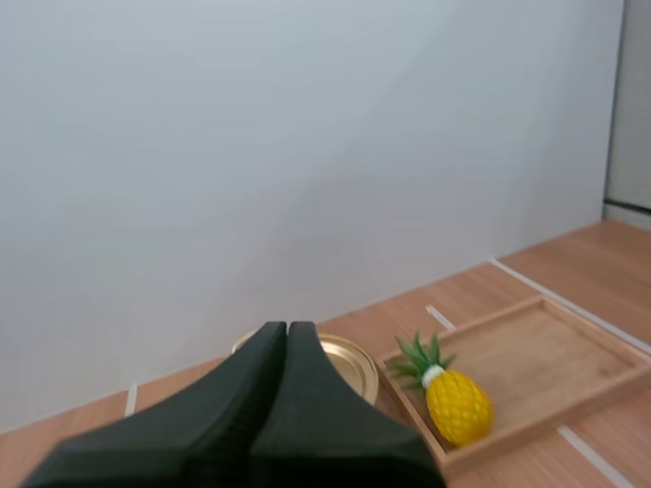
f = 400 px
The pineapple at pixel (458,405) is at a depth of 36 centimetres.
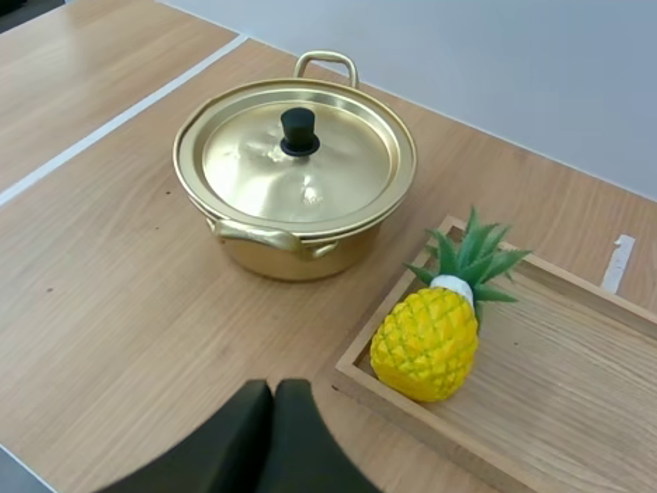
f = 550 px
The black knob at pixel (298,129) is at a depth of 36 centimetres.
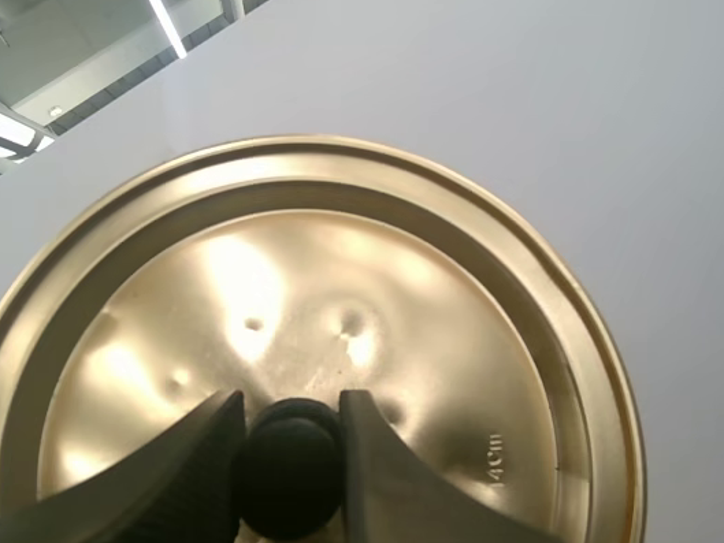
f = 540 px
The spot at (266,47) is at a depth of 32 centimetres.
